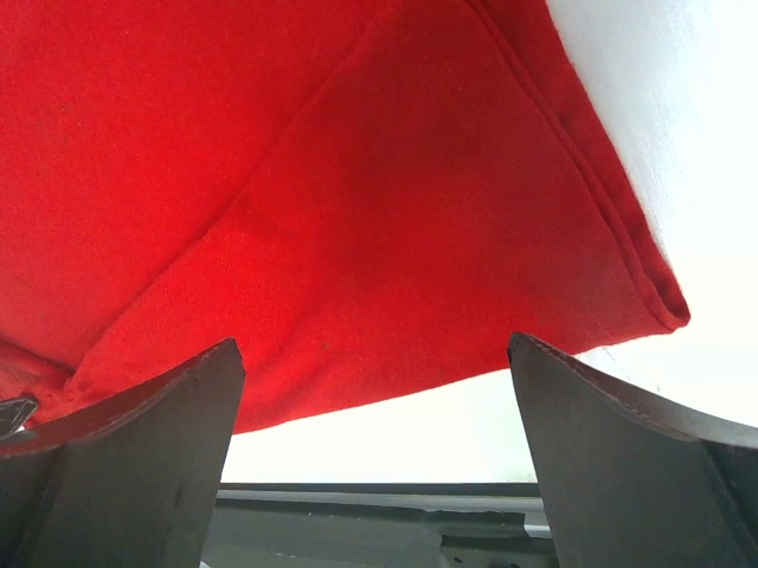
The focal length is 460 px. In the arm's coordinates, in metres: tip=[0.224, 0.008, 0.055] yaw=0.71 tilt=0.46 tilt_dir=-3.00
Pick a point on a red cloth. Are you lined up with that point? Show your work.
Red cloth: at (367, 188)
Spot straight below the gripper: (438, 245)
Gap right in the picture ≈ -0.032 m
Gap up in the picture ≈ 0.021 m
Picture right, in the arm's axes = (cos(yaw), sin(yaw)) = (cos(0.71), sin(0.71)) = (0.758, 0.652)
Picture up, in the arm's axes = (-sin(yaw), cos(yaw)) = (-0.652, 0.758)
Move = gap right × picture right + gap up × picture up = -0.032 × (0.758, 0.652) + 0.021 × (-0.652, 0.758) = (-0.038, -0.005) m
Target = tip + move = (0.224, 0.008) + (-0.038, -0.005) = (0.186, 0.003) m
Distance to move = √((-0.038)² + (-0.005)²) = 0.038 m
Lined up (within 0.02 m)? 0.038 ≥ 0.02, so no
